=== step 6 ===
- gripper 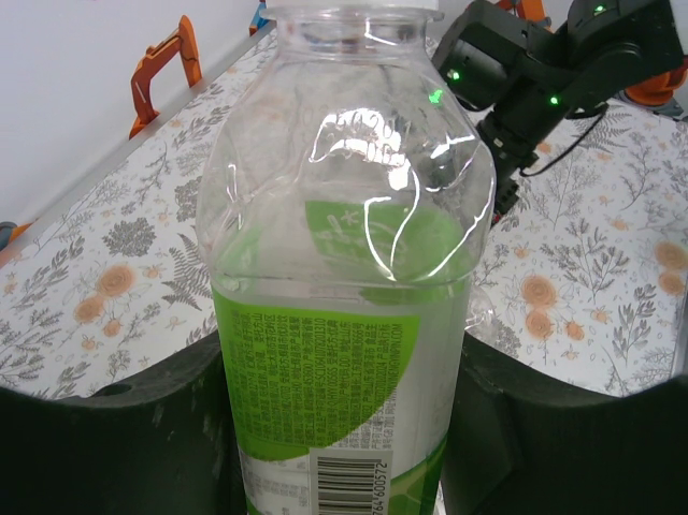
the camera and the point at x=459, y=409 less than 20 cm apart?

Yes.

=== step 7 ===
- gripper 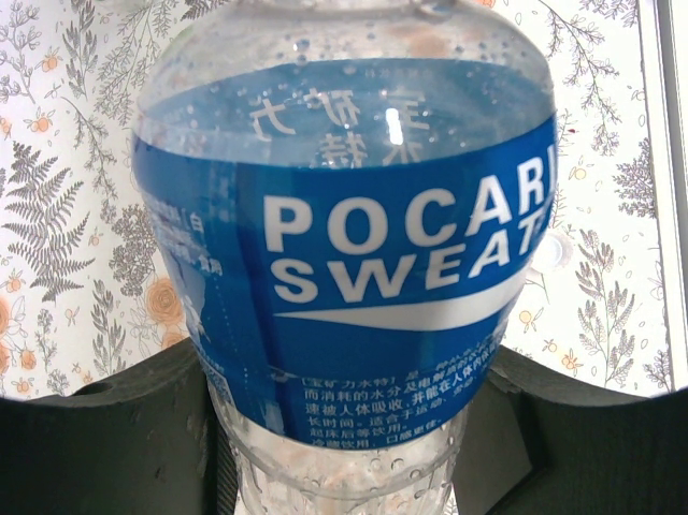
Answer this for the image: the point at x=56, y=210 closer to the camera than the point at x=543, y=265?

No.

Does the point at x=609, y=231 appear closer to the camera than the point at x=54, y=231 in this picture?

Yes.

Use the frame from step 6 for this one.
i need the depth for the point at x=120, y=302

46.8 cm.

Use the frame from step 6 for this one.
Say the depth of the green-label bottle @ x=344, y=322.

6.9 cm.

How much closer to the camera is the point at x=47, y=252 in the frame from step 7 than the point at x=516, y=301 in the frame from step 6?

8.0 cm.

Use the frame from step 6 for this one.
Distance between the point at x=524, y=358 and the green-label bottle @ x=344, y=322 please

43.0 cm.

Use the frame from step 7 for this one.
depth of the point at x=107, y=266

37.8 cm.

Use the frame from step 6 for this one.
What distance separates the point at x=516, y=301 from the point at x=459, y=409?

42.2 cm.

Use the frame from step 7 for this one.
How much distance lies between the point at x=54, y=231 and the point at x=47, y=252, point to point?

2.1 cm.

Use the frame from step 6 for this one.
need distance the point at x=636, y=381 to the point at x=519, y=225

20.9 cm.

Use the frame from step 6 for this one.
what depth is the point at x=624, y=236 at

51.9 cm.

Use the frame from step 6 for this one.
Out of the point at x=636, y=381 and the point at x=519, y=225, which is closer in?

The point at x=636, y=381.

